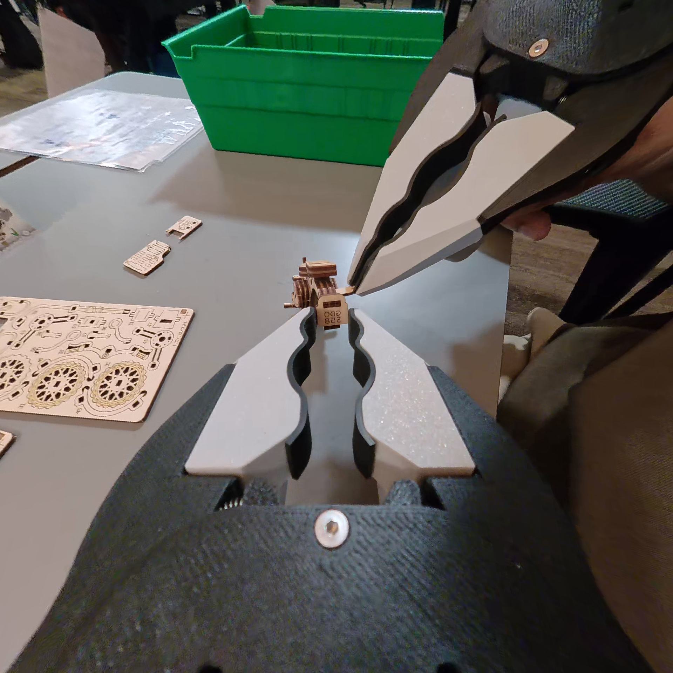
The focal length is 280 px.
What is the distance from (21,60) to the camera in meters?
2.850

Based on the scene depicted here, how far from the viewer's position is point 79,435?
0.173 metres

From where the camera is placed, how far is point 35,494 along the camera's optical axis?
0.155 metres

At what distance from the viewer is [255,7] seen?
222.6 cm

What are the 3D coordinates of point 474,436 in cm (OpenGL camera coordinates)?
(3.5, -2.5, -7.1)

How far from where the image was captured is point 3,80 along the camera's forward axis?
2674mm

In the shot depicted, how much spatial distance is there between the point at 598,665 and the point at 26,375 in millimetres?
292

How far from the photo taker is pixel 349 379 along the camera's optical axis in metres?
0.193

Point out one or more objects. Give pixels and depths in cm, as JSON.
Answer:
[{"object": "plastic sleeve", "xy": [98, 127], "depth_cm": 41.6}, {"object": "grey table", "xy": [236, 204], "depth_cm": 30.9}, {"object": "green bin", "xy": [302, 91], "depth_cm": 29.7}]

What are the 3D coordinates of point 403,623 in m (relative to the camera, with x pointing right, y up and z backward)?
(0.010, -0.041, -0.040)

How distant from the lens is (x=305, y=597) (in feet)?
0.139

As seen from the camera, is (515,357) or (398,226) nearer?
(398,226)

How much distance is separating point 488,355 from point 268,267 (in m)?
0.193

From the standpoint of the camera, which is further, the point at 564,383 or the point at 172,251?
the point at 172,251

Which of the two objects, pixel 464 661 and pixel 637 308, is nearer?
pixel 464 661

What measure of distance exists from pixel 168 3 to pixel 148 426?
2.620 metres

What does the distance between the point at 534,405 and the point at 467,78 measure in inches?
7.61

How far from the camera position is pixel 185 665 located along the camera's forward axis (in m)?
0.037
